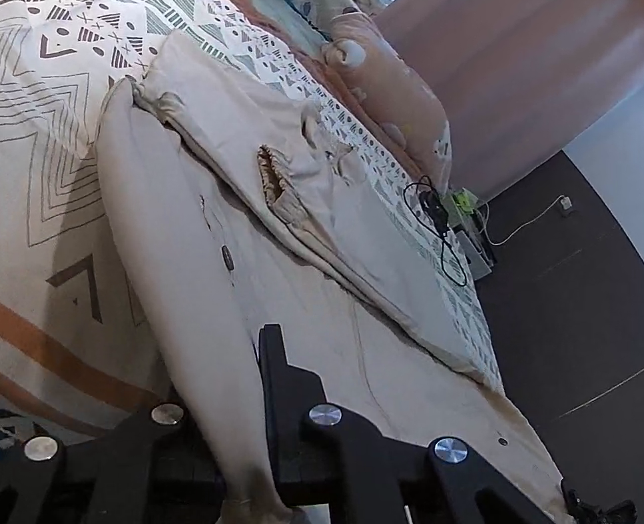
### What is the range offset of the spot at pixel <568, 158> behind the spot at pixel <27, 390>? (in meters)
About 1.89 m

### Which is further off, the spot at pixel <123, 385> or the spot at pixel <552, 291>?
The spot at pixel <552, 291>

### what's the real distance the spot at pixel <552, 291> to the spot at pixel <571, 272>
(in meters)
About 0.14 m

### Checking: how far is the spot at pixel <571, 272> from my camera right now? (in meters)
About 1.77 m

